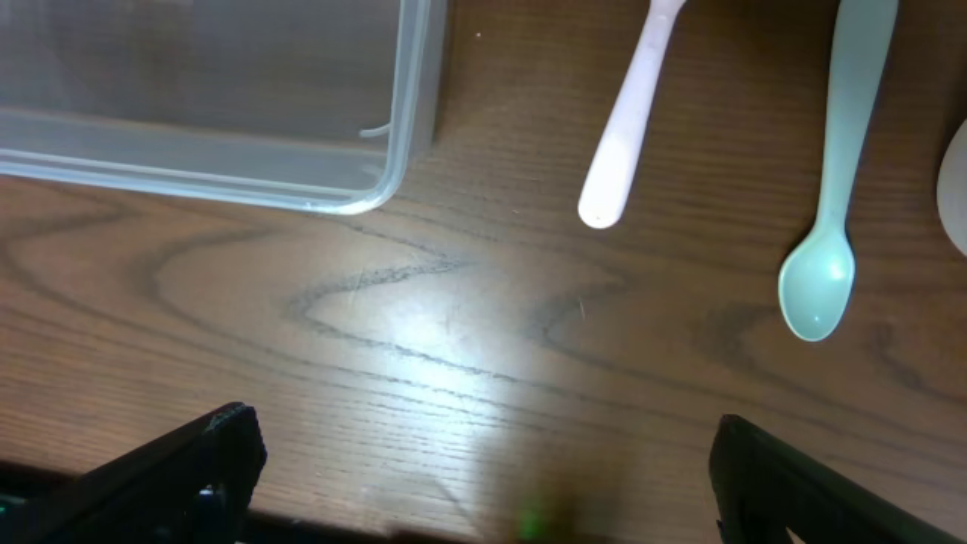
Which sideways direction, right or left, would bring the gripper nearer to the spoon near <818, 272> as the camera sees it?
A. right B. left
A
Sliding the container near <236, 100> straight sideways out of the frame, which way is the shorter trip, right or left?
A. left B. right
A
